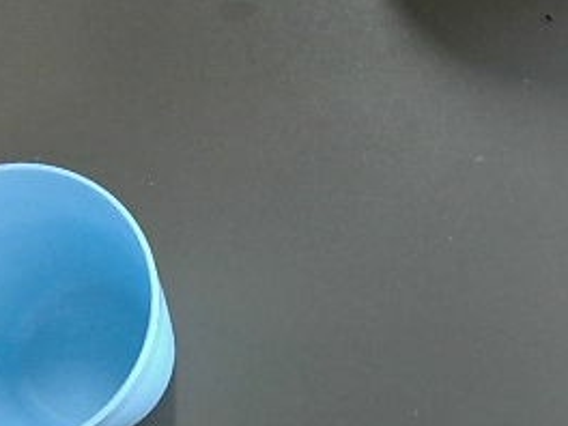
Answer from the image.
Input: What's the camera depth reading for the blue cup at [20, 313]? I need it in inches. No need to be exact. Answer in JSON.
Output: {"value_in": 13}
Input: How much is the distance from the point at [315, 35] to the blue cup at [20, 313]? I need it in inches. No need to be exact. Answer in JSON.
Output: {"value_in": 6}
Input: In the actual world, the point at [407, 244] is how far from the point at [168, 97]? I need it in inches. No need to be exact. Answer in JSON.
Output: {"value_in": 4}
